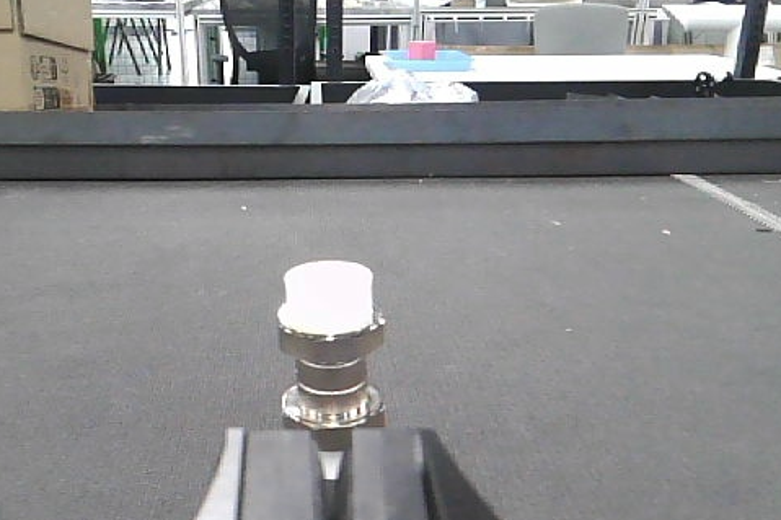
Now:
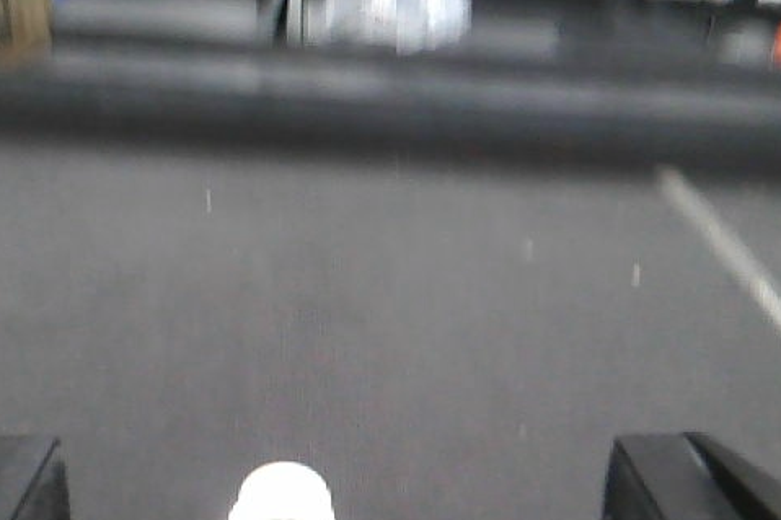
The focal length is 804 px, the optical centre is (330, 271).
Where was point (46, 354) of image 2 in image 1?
[94, 302]
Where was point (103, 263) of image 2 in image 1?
[146, 247]
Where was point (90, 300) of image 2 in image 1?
[135, 270]
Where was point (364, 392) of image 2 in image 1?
[405, 313]
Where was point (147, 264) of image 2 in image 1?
[188, 247]
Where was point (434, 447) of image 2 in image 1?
[479, 343]
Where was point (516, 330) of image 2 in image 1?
[551, 270]
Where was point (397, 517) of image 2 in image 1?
[447, 388]
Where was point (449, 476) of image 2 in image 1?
[497, 360]
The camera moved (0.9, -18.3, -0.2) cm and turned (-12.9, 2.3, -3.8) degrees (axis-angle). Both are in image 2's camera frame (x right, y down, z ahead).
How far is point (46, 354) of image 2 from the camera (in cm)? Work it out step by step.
Same point in image 1: (94, 302)
Lens distortion: small
Corrected for the turn = (94, 302) rotated by (12.9, -2.3, 3.8) degrees = (58, 101)
Shift in y = 101 - 354 = -253 px
Pixels from centre = 101 - 271 = -170 px
Depth = (focal length * move down - pixels from centre * move ahead) / shift = (804 * (-18.3) - (-170) * (-0.2)) / (-253) = (-14713.2 - 34) / (-253) = -14747.2 / (-253) = 58.3 cm
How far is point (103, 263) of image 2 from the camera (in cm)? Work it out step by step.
Same point in image 1: (146, 247)
Lens distortion: small
Corrected for the turn = (146, 247) rotated by (12.9, -2.3, 3.8) degrees = (113, 46)
Shift in y = 46 - 263 = -217 px
Pixels from centre = 46 - 271 = -225 px
Depth = (focal length * move down - pixels from centre * move ahead) / shift = (804 * (-18.3) - (-225) * (-0.2)) / (-217) = (-14713.2 - 45) / (-217) = -14758.2 / (-217) = 68.0 cm
